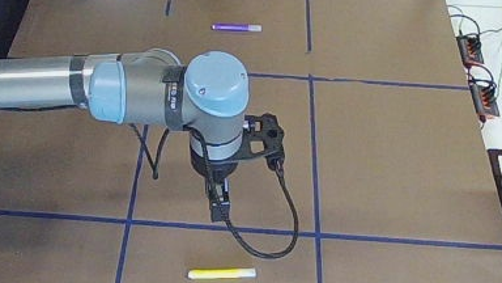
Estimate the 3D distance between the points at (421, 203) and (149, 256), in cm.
59.0
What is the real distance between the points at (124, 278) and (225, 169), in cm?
42.1
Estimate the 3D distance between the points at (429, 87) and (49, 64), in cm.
93.3
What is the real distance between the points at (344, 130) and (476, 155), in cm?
30.3
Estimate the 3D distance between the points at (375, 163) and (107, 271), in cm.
62.6
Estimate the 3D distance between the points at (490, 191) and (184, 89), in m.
0.831
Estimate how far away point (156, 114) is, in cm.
58.6
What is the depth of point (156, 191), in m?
1.061
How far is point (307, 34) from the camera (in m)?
1.321
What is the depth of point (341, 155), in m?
1.114
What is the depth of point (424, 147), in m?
1.123
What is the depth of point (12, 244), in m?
0.996
